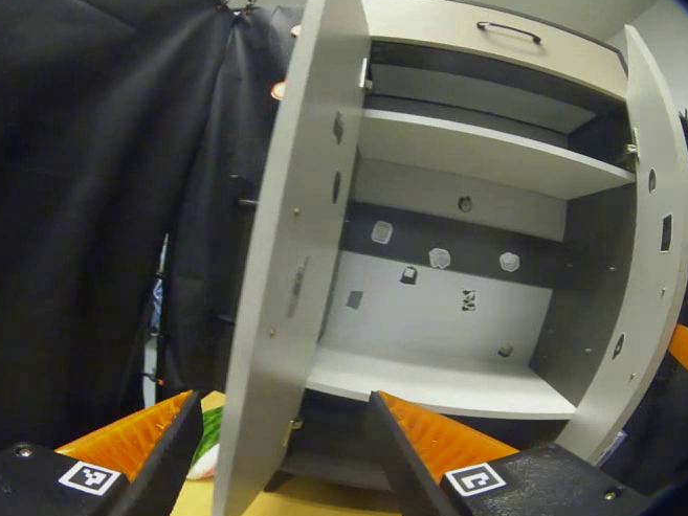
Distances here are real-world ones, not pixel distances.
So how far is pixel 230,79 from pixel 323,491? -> 117.0cm
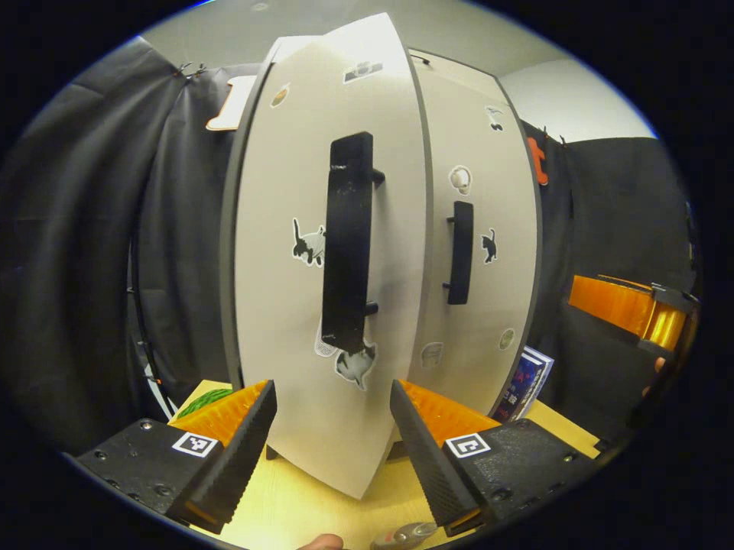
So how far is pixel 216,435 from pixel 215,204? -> 69.0cm
